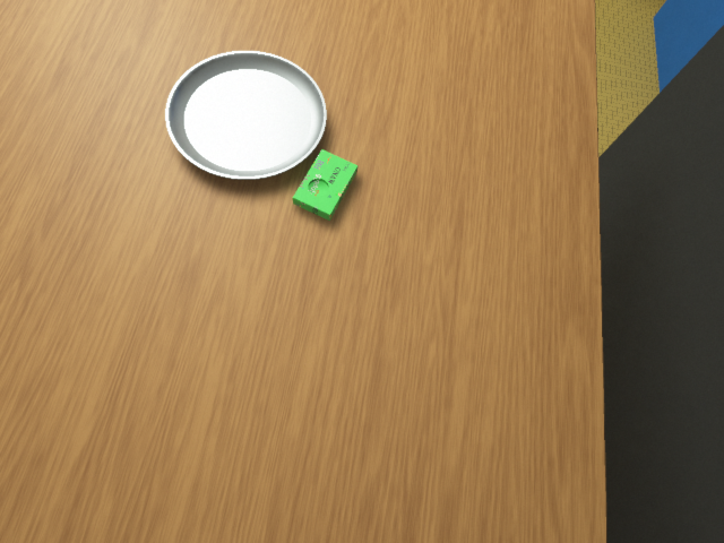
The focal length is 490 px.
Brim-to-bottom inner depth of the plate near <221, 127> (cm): 1.1 cm
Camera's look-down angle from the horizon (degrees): 68 deg
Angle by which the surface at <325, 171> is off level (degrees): 0 deg
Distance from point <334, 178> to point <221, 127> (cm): 13.8 cm
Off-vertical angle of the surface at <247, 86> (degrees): 90 deg
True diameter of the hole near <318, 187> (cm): 2.1 cm
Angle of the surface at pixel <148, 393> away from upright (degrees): 90 deg
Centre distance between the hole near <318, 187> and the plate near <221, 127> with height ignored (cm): 11.9 cm
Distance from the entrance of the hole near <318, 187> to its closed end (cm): 0.4 cm
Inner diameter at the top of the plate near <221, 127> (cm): 16.4 cm
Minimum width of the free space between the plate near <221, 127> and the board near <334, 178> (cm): 0.7 cm
